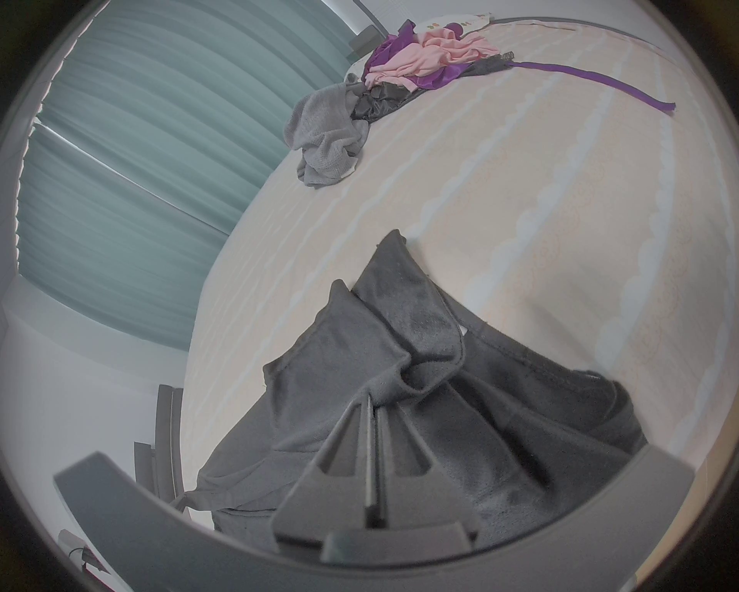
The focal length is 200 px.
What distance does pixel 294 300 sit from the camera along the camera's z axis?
235 mm

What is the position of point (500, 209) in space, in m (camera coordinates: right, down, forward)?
(0.093, -0.061, 0.119)

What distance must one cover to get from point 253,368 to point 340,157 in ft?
1.05

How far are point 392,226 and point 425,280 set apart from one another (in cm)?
7.7

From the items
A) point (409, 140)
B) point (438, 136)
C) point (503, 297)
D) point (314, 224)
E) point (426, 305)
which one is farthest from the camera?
point (314, 224)

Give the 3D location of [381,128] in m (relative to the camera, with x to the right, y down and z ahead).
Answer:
(0.022, -0.296, 0.289)

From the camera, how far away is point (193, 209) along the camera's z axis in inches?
43.48

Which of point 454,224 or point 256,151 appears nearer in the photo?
point 454,224

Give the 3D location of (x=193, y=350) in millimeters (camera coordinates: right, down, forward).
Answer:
(-736, 227, 653)

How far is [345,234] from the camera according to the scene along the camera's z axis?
220mm

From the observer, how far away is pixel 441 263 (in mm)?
135

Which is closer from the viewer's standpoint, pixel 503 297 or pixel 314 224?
pixel 503 297

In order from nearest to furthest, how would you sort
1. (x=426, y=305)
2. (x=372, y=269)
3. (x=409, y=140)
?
1. (x=426, y=305)
2. (x=372, y=269)
3. (x=409, y=140)

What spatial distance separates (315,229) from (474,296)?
0.23 metres

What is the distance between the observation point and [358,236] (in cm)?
20.4

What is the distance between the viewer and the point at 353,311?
159 millimetres

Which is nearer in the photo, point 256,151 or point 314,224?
point 314,224

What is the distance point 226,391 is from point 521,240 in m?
0.44

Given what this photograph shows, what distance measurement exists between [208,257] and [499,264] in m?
1.94

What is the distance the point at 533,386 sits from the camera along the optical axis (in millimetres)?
74

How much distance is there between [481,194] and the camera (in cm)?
13.2

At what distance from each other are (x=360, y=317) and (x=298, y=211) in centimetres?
28.7

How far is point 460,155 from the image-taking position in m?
0.16
